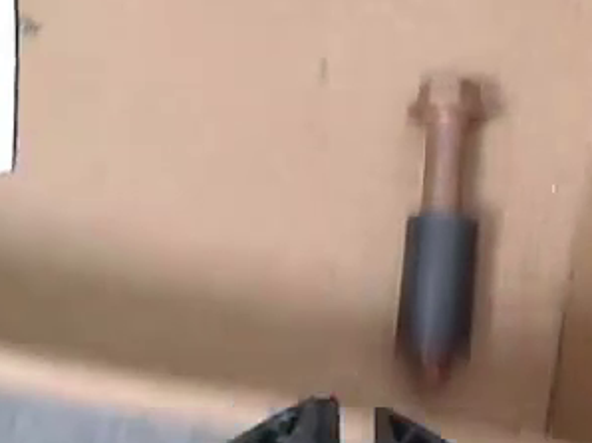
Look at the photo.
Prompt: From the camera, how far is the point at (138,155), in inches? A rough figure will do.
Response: The point at (138,155) sits about 9 inches away.

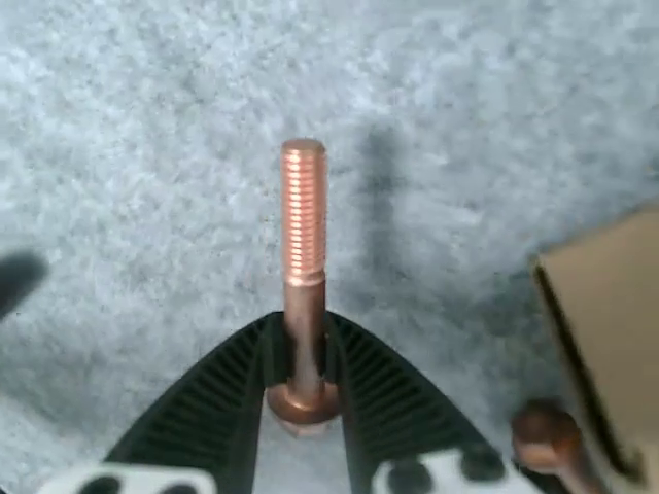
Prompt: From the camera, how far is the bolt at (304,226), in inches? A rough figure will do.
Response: The bolt at (304,226) sits about 4 inches away.

